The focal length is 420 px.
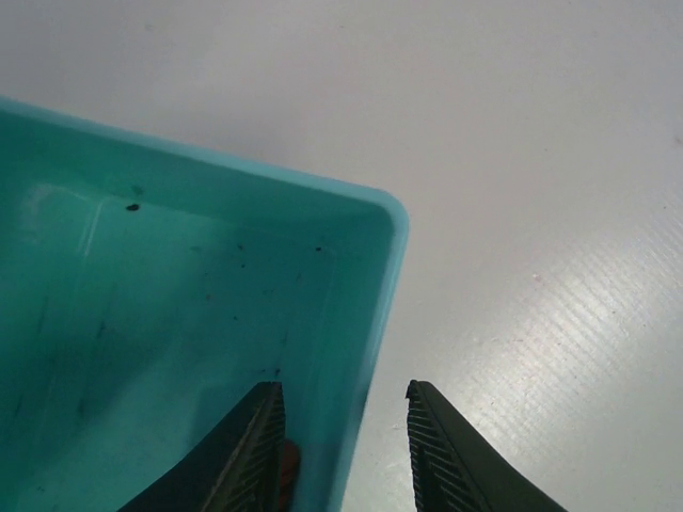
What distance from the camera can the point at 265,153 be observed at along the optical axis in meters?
0.158

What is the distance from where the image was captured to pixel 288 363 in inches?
6.04

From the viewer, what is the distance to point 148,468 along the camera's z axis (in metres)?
0.151

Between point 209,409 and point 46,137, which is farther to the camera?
point 209,409

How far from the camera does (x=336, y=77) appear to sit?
0.529 ft

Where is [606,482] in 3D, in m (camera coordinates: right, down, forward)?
(0.107, 0.089, 0.167)

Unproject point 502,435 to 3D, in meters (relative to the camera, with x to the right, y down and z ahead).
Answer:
(0.064, 0.069, 0.163)

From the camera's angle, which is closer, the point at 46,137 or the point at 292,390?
the point at 46,137

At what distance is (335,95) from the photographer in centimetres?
16.1

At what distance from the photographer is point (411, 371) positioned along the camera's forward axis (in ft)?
0.527

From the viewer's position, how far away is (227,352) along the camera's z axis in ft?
0.502

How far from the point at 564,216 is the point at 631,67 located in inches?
2.72

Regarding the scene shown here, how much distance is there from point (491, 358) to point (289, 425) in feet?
0.266

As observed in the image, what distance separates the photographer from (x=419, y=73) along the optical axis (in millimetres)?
164

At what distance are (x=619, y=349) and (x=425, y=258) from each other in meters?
0.089

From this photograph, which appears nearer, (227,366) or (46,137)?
(46,137)

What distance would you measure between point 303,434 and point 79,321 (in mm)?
89

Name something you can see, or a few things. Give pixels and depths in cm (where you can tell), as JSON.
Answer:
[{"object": "teal bin", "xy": [213, 176], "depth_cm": 10.2}, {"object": "large spring", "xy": [284, 469]}]
